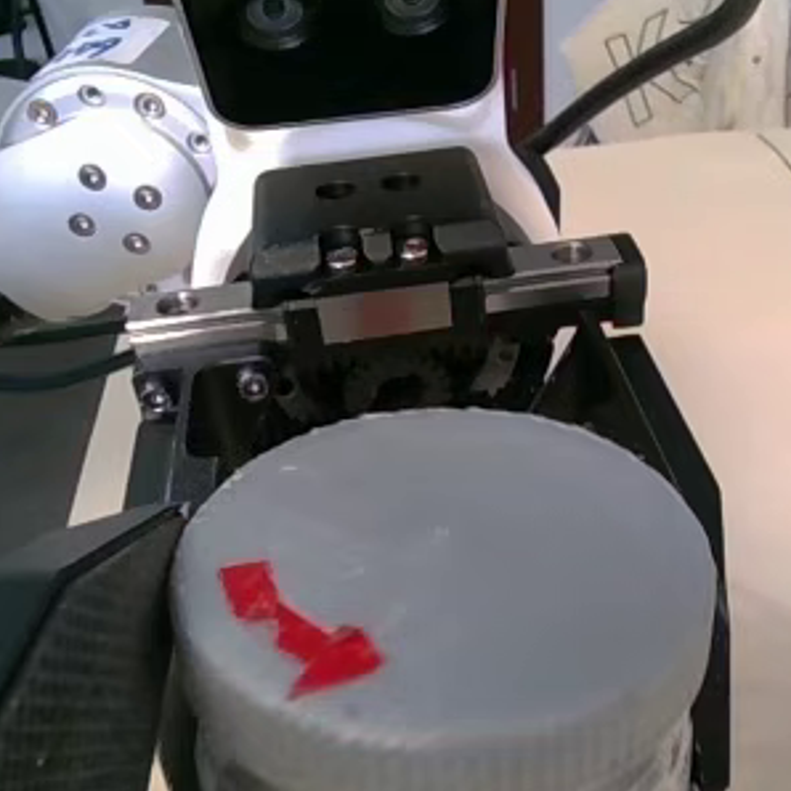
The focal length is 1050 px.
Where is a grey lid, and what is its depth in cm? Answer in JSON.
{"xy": [524, 569], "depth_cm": 9.1}
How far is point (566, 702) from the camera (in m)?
0.08
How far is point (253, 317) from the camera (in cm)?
14.7
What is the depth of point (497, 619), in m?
0.09
